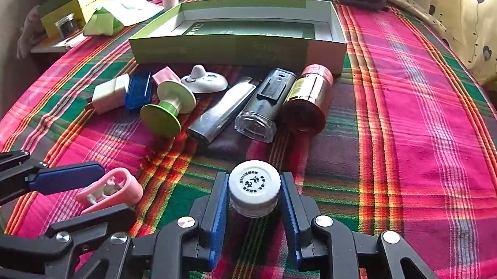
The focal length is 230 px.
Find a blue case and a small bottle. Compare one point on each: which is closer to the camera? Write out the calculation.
Blue case: pixel (138, 90), depth ≈ 18.7 cm
Small bottle: pixel (254, 187), depth ≈ 10.8 cm
Comparison: 10.8 < 18.7
Answer: small bottle
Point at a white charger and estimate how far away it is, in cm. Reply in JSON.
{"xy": [110, 92], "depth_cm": 18.1}
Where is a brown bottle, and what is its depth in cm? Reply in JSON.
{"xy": [308, 100], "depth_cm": 13.7}
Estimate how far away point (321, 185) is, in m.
0.129
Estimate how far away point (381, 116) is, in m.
0.166
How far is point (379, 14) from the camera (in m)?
0.360
